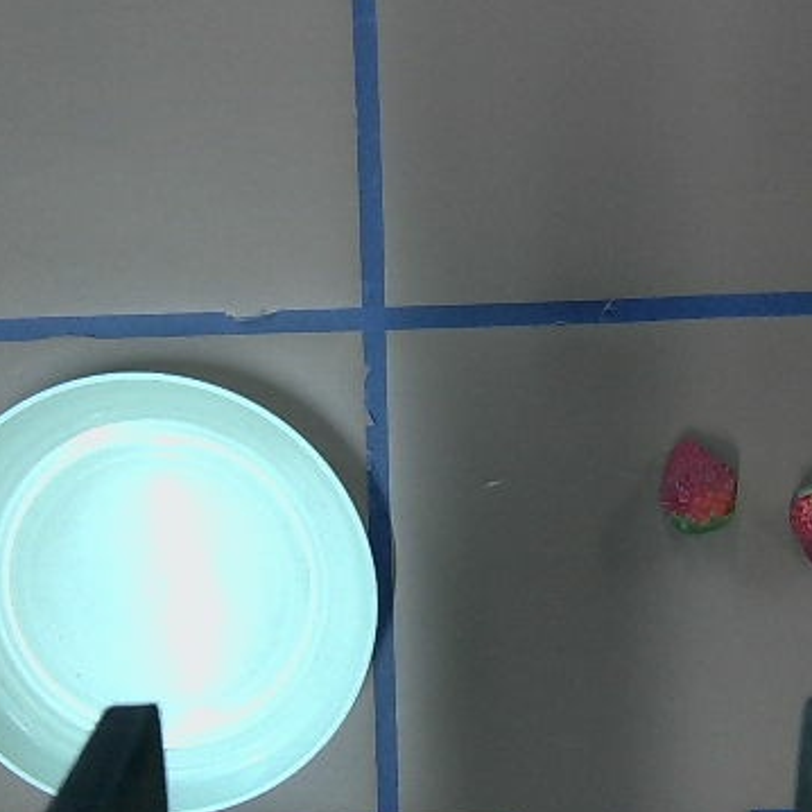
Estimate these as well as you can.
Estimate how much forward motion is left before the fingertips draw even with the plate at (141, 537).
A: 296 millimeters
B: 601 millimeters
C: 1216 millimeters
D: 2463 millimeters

A: 296 millimeters

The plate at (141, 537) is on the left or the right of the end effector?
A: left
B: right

A: left

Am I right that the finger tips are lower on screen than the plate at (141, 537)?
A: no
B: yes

B: yes

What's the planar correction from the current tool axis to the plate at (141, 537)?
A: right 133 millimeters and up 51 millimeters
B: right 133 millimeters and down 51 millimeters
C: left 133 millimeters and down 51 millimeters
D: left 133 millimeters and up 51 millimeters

C: left 133 millimeters and down 51 millimeters

